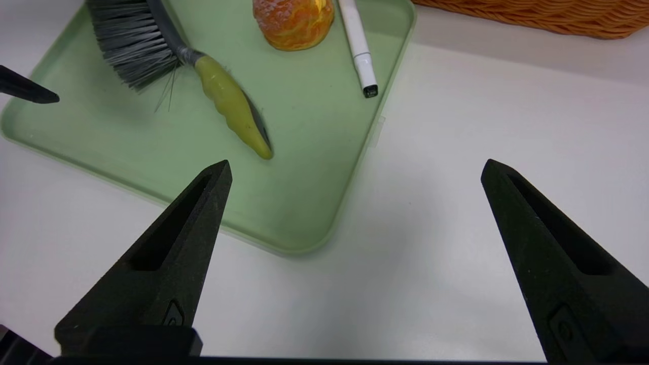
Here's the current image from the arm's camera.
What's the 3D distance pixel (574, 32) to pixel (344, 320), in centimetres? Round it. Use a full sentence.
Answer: The direct distance between pixel (574, 32) and pixel (344, 320) works out to 31 cm.
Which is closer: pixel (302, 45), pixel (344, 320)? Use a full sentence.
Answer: Between pixel (302, 45) and pixel (344, 320), the one that comes first in depth is pixel (344, 320).
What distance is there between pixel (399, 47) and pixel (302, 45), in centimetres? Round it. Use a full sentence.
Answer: A string stretched from pixel (399, 47) to pixel (302, 45) would measure 9 cm.
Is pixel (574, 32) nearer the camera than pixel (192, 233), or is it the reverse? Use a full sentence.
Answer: Between pixel (192, 233) and pixel (574, 32), the nearer to the camera turns out to be pixel (192, 233).
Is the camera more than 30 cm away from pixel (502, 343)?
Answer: No.
